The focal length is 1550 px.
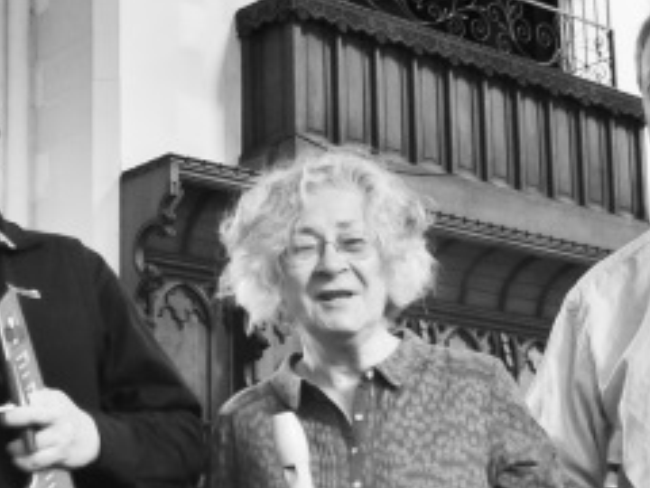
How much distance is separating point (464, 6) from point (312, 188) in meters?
6.21

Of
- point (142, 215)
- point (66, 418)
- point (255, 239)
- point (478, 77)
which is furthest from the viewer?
point (478, 77)

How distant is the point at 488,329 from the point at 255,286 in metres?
5.81

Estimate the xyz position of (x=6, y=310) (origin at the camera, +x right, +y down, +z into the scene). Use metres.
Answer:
(-0.37, 0.08, 1.79)

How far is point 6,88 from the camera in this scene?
22.1 feet

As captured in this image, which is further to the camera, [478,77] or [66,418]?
[478,77]

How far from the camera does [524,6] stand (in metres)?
8.64

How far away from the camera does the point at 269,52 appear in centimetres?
692

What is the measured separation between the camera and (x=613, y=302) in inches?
95.5

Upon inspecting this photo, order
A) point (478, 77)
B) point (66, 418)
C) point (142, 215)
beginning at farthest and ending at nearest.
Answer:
point (478, 77) > point (142, 215) > point (66, 418)

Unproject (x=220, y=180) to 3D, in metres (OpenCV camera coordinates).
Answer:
(-0.42, -0.26, 6.28)

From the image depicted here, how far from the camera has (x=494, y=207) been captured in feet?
25.0

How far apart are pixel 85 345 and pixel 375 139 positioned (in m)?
5.23

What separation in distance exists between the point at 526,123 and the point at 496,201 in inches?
19.1

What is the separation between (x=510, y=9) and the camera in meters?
8.30

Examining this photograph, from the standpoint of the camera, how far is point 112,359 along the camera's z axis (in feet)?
6.53

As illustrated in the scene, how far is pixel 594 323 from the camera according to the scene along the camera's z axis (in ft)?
7.94

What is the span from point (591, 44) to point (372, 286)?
690 cm

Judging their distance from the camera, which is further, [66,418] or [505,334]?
[505,334]

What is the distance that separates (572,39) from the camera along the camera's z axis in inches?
339

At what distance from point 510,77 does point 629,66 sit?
1335 millimetres

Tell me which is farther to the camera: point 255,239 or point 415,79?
point 415,79

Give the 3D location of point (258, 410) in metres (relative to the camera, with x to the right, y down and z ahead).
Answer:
(-0.09, 0.22, 2.05)
